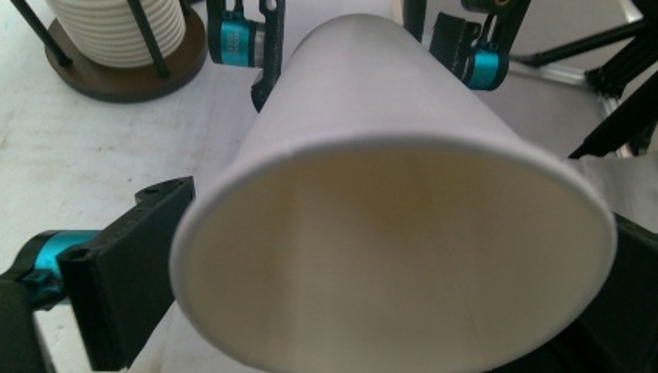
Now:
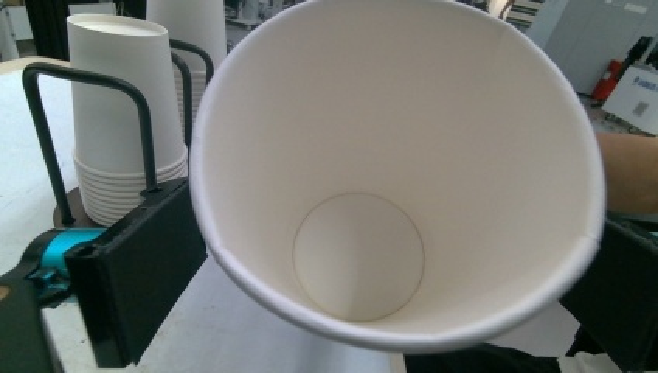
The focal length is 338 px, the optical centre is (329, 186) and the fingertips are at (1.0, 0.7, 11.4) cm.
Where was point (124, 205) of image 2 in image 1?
[121, 41]
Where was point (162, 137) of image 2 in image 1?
out of view
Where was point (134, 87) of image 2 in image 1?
out of view
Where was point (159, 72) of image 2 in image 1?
out of view
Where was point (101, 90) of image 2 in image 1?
out of view
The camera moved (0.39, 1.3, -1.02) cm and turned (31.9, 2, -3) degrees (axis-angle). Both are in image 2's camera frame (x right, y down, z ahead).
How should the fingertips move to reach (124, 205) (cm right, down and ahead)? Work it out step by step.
Match in image 1: (121, 41)
Lens distortion: small, but the shift is too small to rely on once the turn is undone
Depth by eye ≈ 24.1 cm
Right of the camera = (x − centre x) × depth / focal length = (124 − 329) × 24.1 / 338 = -14.6 cm
Down from the camera = (y − centre y) × depth / focal length = (205 − 186) × 24.1 / 338 = 1.4 cm
From the fingertips = (right, down, depth) − fingertips = (-14.6, 1.4, 24.1) − (1.0, 0.7, 11.4) = (-15.6, 0.7, 12.7) cm
Would the fingertips close on that exact spot? no
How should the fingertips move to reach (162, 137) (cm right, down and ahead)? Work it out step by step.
Match in image 1: out of view, so can't triangulate
Depth by eye ≈ 23.4 cm
Right of the camera = (x − centre x) × depth / focal length = (162 − 329) × 23.4 / 338 = -11.6 cm
Down from the camera = (y − centre y) × depth / focal length = (137 − 186) × 23.4 / 338 = -3.4 cm
From the fingertips = (right, down, depth) − fingertips = (-11.6, -3.4, 23.4) − (1.0, 0.7, 11.4) = (-12.6, -4.1, 12.0) cm
Would the fingertips close on that exact spot? no
